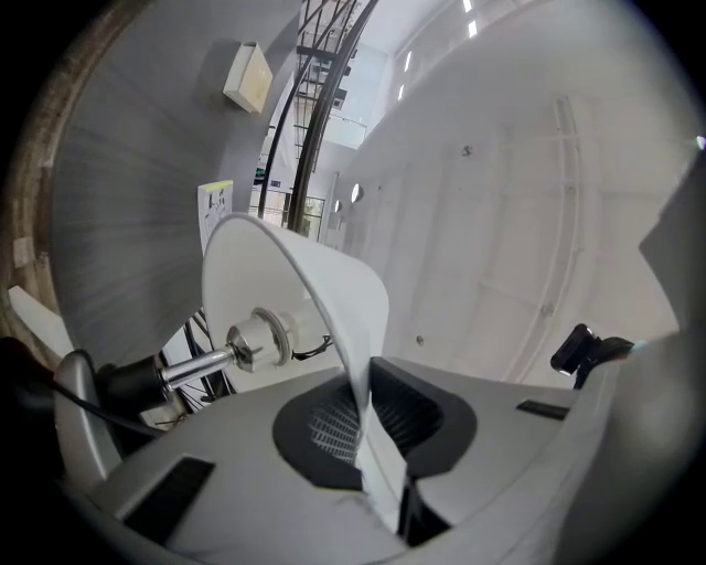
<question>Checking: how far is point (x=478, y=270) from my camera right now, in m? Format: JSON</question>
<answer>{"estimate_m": 1.915}</answer>
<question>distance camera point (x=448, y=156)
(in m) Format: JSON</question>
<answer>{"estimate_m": 2.115}</answer>
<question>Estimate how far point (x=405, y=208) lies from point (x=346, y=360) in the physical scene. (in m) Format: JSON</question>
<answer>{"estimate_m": 3.425}</answer>
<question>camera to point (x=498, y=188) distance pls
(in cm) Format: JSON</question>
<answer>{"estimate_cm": 156.8}</answer>
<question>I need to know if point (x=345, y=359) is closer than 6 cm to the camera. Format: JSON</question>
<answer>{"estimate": false}</answer>
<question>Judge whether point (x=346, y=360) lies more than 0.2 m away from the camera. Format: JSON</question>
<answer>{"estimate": false}</answer>
